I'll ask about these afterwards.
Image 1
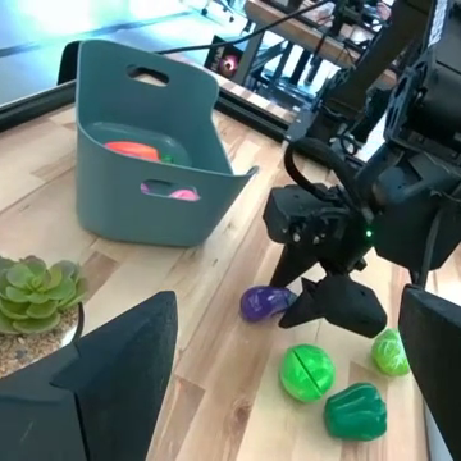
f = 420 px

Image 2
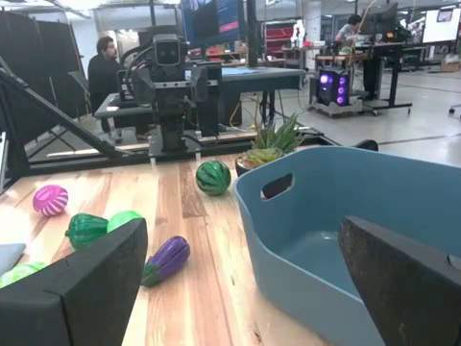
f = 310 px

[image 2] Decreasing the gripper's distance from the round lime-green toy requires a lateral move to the left.
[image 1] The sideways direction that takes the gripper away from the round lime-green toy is left.
